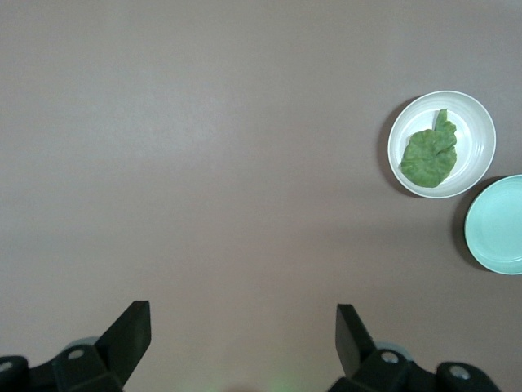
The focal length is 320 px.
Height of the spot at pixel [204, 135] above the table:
0.000m
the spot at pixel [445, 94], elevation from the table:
0.021m
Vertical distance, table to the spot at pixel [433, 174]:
0.017m
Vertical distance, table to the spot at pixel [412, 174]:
0.016m
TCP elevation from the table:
0.474m
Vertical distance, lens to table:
0.626m
